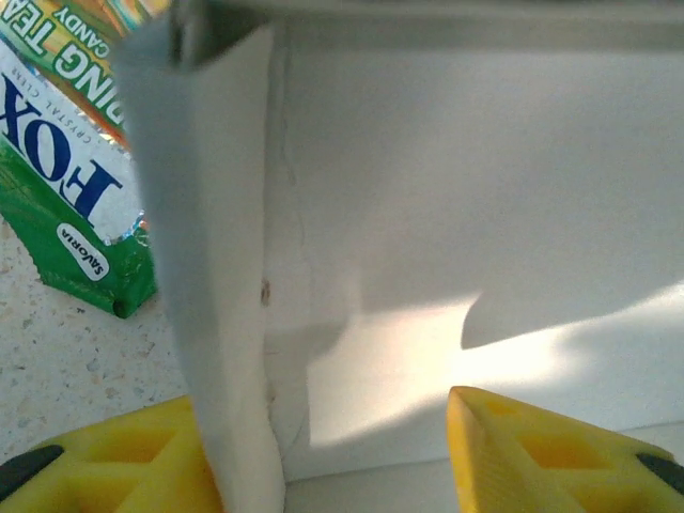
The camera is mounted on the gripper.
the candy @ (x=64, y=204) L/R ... Left.
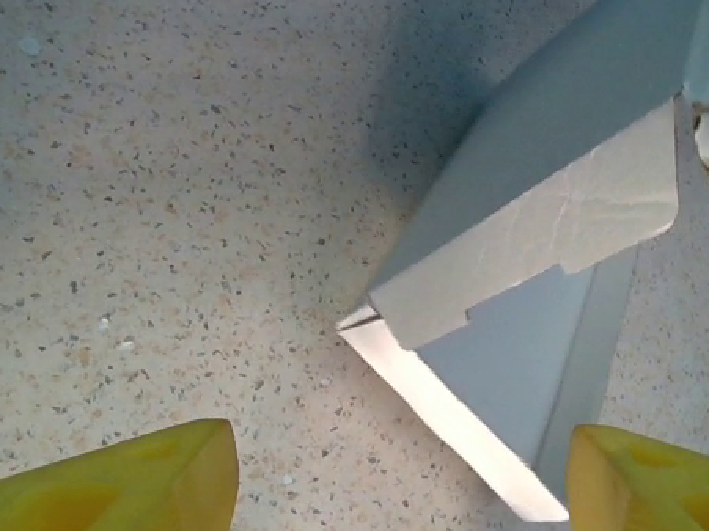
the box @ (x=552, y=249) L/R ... Right.
